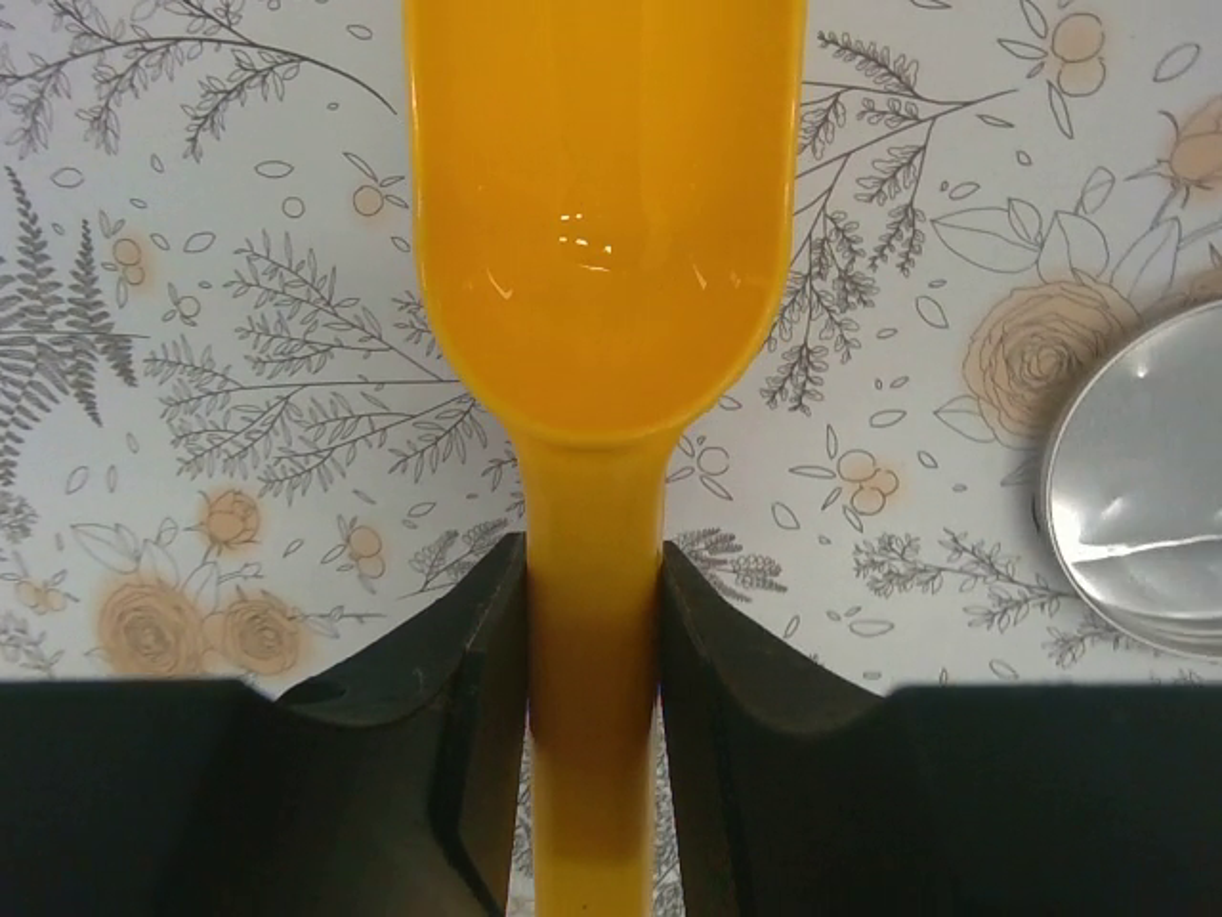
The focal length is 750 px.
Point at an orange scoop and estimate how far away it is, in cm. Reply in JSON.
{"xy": [604, 142], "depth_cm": 10.4}
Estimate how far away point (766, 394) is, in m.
0.194
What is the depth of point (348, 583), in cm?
22.9
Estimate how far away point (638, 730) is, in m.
0.128
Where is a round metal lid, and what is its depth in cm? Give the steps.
Location: (1131, 505)
Opposite edges: (1131, 342), (1131, 635)
Span in the image = 635 − 342 = 293 px
Physical span ≈ 7.5 cm
Depth = focal length × physical span / span in the image = 750 × 7.5 / 293 = 19.2 cm
